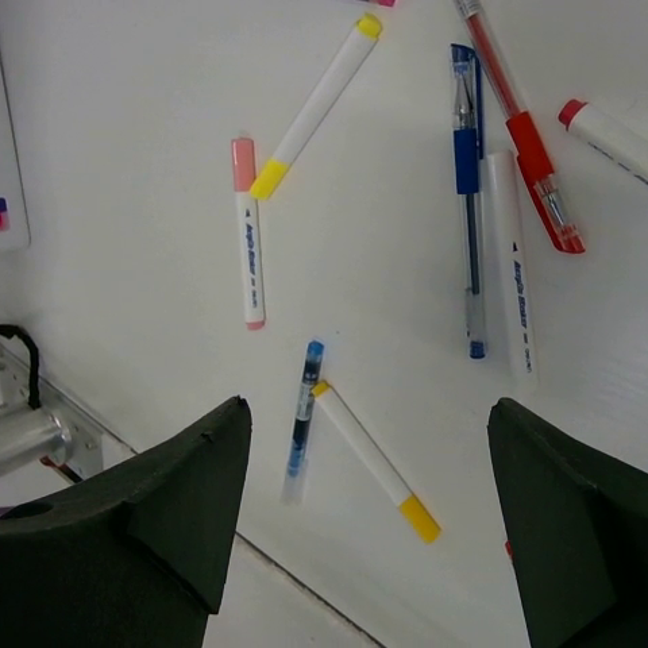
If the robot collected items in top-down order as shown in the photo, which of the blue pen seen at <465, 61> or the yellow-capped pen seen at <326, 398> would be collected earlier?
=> The blue pen
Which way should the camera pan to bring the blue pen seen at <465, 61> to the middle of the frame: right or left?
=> Right
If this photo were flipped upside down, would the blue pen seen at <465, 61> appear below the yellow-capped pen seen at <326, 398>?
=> Yes
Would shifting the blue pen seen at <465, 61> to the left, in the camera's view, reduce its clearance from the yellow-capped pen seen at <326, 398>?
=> Yes
